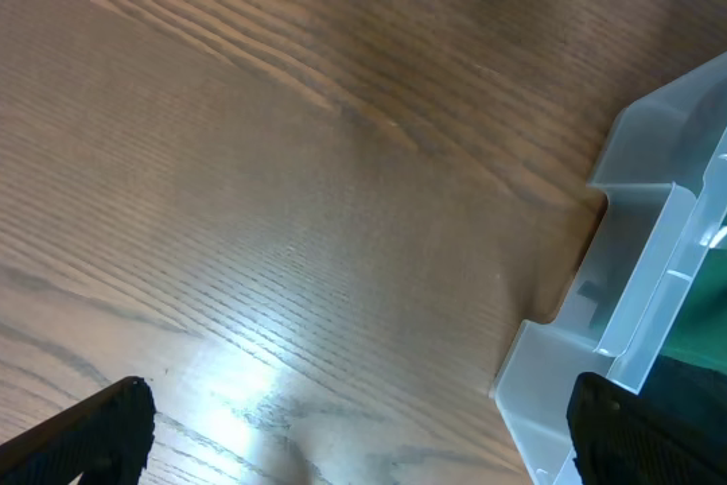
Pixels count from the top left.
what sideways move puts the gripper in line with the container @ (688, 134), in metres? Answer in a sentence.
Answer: To line the gripper up with the container @ (688, 134), it needs to move 0.190 metres right.
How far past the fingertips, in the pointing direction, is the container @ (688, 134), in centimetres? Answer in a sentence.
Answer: The container @ (688, 134) lies ahead of the gripper tips, along the gripper axis, by 17.5 centimetres.
